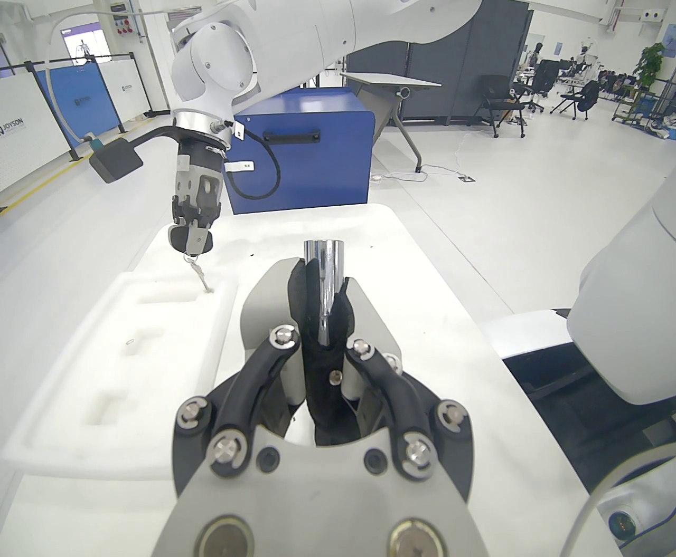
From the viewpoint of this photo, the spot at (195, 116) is 0.30 m away.
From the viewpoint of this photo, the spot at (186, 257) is 0.37 m away.
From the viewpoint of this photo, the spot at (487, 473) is 0.24 m away.
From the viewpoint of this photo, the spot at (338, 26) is 0.29 m away.
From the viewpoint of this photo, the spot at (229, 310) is 0.42 m away.
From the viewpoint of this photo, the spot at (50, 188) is 2.52 m away.
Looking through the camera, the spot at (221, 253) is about 0.54 m away.
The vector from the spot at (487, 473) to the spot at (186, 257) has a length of 0.46 m.
